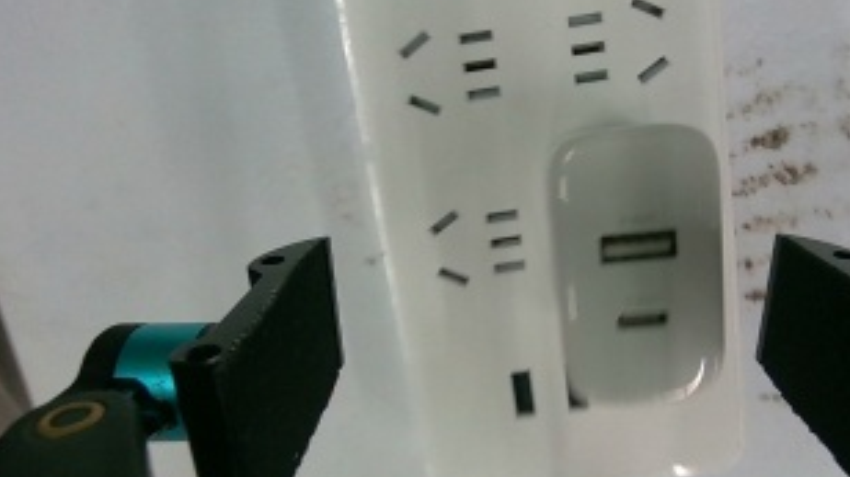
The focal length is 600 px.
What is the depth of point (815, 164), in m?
0.169
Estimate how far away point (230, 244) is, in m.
0.181
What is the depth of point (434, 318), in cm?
15.4
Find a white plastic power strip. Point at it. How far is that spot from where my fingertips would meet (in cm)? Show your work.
Where the fingertips would meet: pixel (537, 310), depth ≈ 11.2 cm
White plastic power strip: pixel (536, 62), depth ≈ 13.9 cm
Forward = object depth - fingertip depth = 13.9 - 11.2 = 2.7 cm
Right of the fingertips ≈ 0.2 cm
Down from the fingertips ≈ -5.6 cm
Total distance = sqrt(forward^2 + right^2 + down^2) = sqrt(2.7^2 + 0.2^2 + (-5.6)^2) = 6.2 cm
